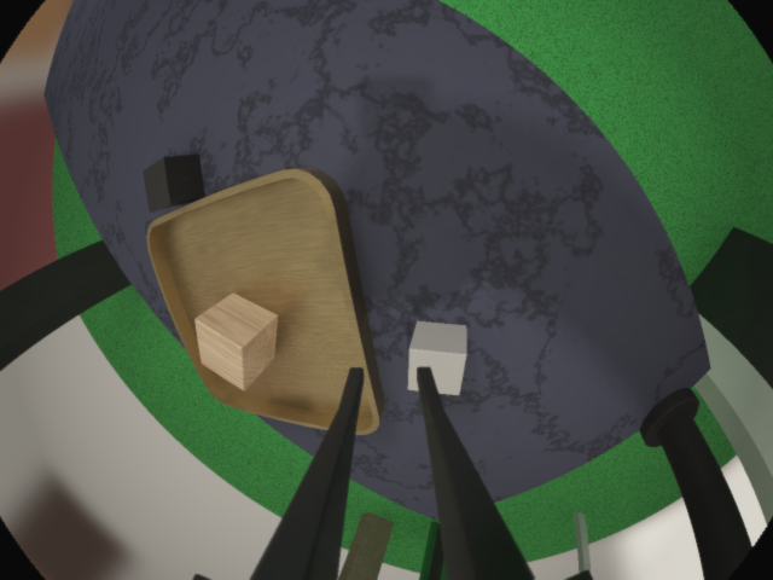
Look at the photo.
how far forward along the gripper's axis is the point at 309,193 relative to the finger tips
(in mm) Leave out the unit.
68
fingertips to the cube at pixel 439,354, forward component along the gripper's pointing direction only? (in mm) Leave out the unit.
33
Is the target, the cube at pixel 237,340, left or right of where the fingers are?
left
Would the hand remain short of the cube at pixel 173,181 following a 40 millimeters forward move along its axis?
Yep
how far do I still have to push forward to be even with the tray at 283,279
(in mm) Leave out the unit.
93
How far forward along the tool axis does the cube at pixel 237,340 sit relative to the gripper's fingertips? (in mm) Leave out the unit.
56
Tell me whether the tray sits left of the fingers.
Yep
What is the fingertip distance to the point at 246,215? (in mm) Leave out the unit.
182
